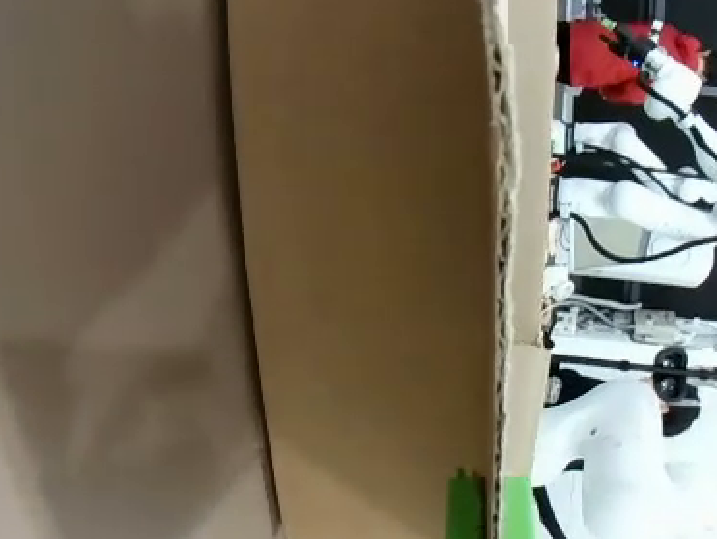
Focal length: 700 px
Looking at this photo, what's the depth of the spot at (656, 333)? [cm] 464.7 cm.
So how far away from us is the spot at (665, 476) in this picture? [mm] 883 mm.
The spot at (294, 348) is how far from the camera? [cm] 23.1 cm.
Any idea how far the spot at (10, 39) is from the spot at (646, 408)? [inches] 38.1 in.
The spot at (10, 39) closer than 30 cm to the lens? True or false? True.
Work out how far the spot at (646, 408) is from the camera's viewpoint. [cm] 93.6 cm.
